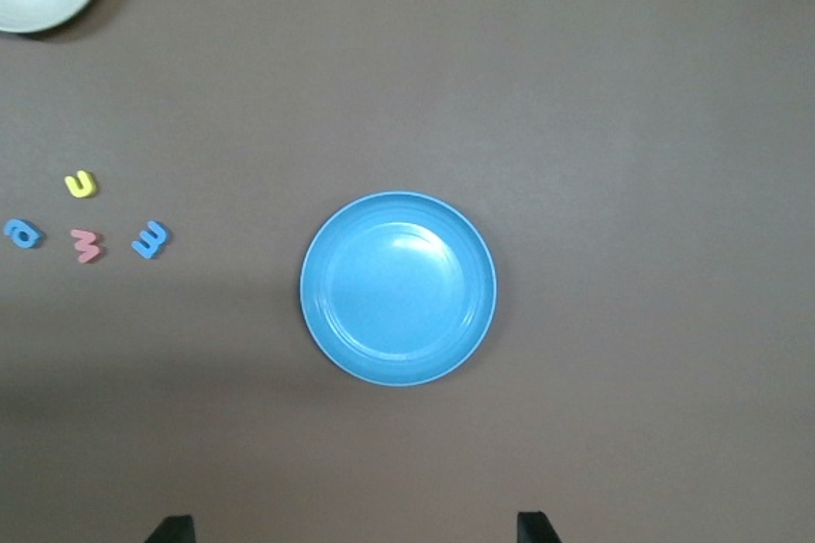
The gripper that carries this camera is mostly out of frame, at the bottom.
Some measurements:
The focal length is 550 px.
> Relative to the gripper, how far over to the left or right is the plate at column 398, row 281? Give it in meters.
I'd say 0.019 m to the right.
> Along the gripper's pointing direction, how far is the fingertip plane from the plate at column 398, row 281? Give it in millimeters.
About 410 mm along the axis.
